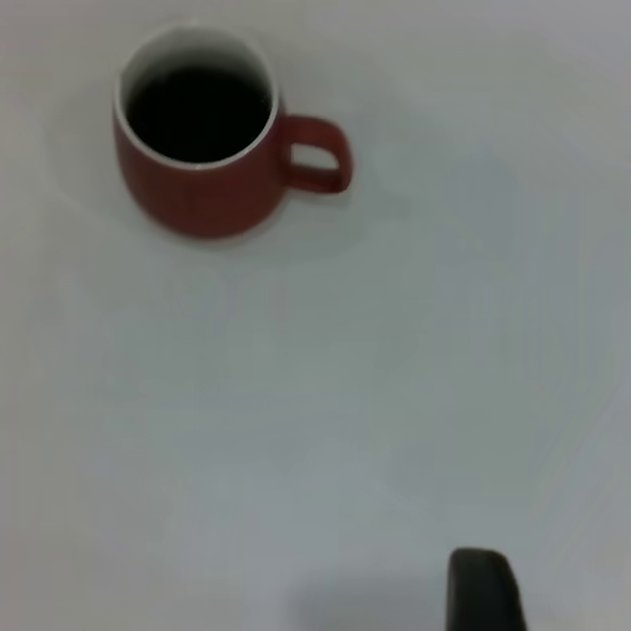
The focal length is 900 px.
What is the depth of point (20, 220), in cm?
52.0
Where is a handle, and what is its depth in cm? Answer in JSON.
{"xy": [303, 129], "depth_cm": 47.9}
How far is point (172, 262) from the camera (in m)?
0.52
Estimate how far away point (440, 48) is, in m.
0.58
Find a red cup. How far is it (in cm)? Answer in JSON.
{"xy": [217, 199], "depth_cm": 47.2}
